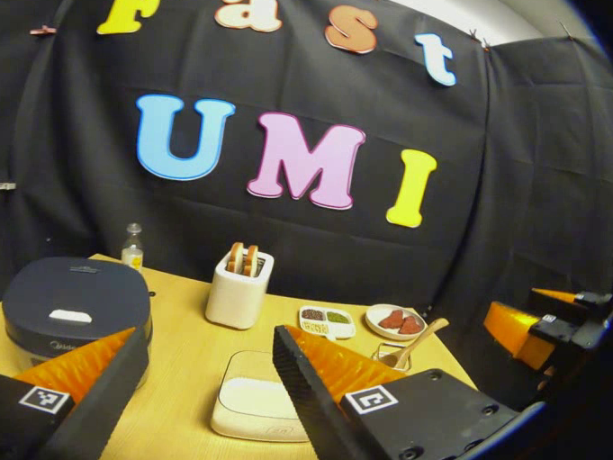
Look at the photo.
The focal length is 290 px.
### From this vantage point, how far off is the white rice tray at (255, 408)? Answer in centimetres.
Roughly 39.0 cm.

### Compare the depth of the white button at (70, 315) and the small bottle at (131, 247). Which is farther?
The farther one is the small bottle.

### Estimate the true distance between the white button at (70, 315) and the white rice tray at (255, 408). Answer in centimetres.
My estimate is 33.0 cm.

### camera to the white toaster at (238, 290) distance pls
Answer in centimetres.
That's 63.0 cm.

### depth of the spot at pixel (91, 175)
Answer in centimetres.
Roughly 73.7 cm.

